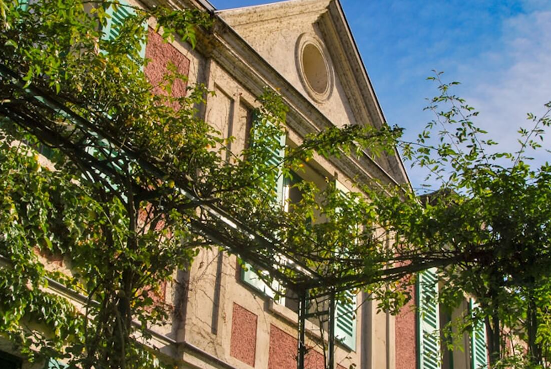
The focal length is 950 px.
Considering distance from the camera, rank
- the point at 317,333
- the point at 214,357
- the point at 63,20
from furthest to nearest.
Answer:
the point at 317,333 > the point at 214,357 > the point at 63,20

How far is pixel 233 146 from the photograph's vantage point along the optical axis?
32.3 feet

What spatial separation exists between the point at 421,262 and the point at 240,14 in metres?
4.74

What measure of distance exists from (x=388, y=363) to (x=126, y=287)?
6341mm

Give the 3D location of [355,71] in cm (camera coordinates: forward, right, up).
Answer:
(1269, 108, 151)

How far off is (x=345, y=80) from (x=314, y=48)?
0.74m

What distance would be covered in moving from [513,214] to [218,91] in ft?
14.6

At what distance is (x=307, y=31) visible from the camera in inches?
475

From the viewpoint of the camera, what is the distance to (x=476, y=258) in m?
6.49

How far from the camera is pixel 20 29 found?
5.35 meters

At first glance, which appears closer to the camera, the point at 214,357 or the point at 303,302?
the point at 303,302

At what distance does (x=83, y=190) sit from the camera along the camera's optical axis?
20.6 ft

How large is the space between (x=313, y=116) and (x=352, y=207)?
4.21m

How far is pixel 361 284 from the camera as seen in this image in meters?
7.09

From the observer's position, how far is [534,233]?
6189 mm

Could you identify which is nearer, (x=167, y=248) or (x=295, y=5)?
(x=167, y=248)

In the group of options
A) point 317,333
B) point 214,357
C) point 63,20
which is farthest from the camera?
point 317,333

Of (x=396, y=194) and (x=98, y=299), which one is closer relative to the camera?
(x=98, y=299)

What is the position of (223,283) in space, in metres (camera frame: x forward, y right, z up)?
(9.15, -0.50, -0.96)

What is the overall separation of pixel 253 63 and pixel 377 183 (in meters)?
3.00

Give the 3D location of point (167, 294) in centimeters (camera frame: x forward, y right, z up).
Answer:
(861, -98, -100)

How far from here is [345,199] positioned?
752 cm

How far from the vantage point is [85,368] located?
5.23 m
